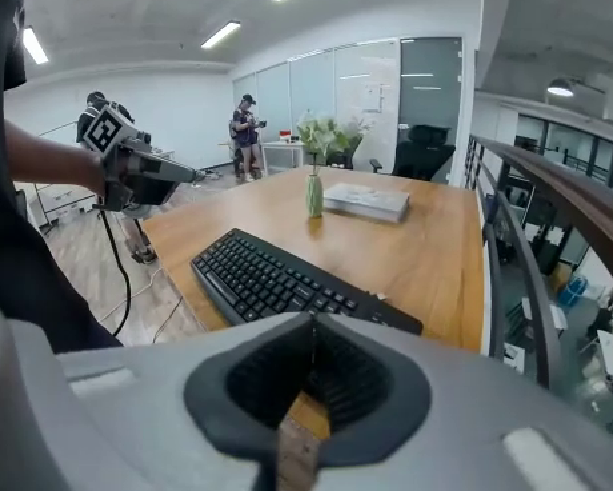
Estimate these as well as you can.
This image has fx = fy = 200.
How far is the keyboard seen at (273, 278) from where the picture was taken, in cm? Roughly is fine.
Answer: ~35 cm
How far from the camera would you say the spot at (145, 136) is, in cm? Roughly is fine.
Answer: ~28 cm
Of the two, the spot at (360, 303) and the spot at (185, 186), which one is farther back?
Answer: The spot at (185, 186)
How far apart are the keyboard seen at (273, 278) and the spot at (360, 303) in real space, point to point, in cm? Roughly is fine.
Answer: ~15 cm
